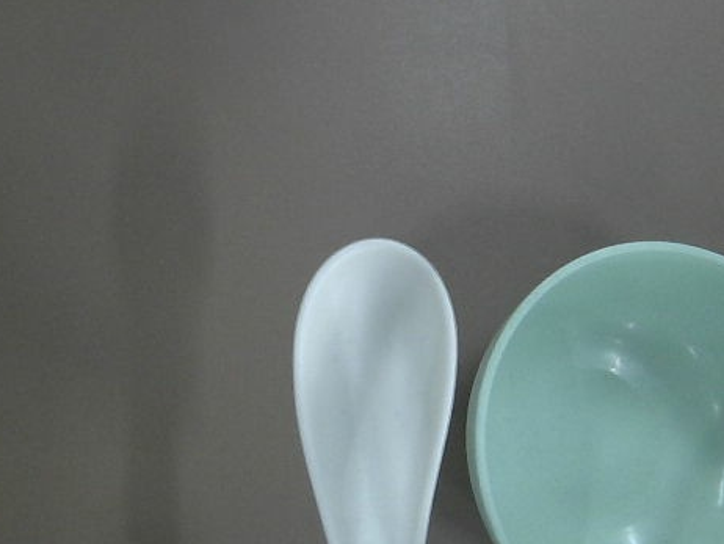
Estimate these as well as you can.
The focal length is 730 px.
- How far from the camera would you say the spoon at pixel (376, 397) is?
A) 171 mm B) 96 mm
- A
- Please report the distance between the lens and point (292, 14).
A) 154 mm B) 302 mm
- B
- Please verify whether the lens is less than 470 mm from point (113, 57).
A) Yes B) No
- A
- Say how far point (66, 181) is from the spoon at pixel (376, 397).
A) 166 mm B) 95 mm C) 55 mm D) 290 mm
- A
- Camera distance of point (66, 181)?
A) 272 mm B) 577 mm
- A
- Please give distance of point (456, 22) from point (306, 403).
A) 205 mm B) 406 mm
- A
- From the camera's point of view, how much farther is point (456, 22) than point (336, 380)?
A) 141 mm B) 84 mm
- A
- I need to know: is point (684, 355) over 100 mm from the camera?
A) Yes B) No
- A
